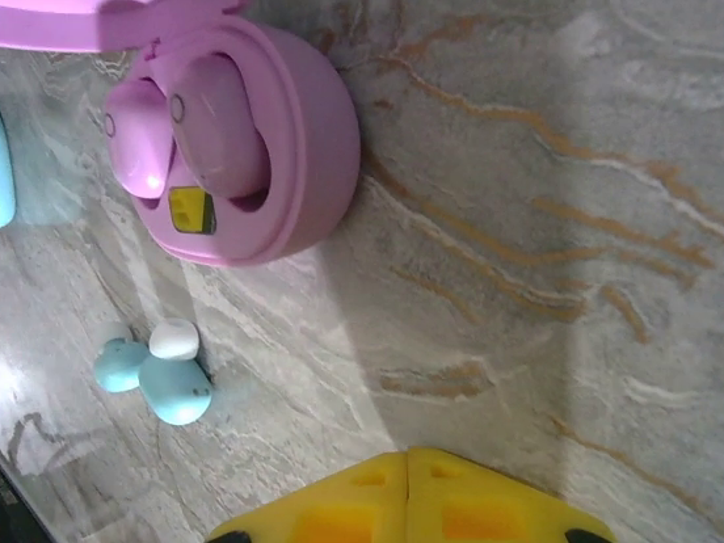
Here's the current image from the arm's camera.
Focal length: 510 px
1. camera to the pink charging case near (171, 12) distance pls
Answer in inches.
3.4 inches
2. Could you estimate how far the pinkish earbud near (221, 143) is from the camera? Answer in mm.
75 millimeters
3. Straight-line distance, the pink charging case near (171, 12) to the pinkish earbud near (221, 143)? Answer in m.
0.031 meters
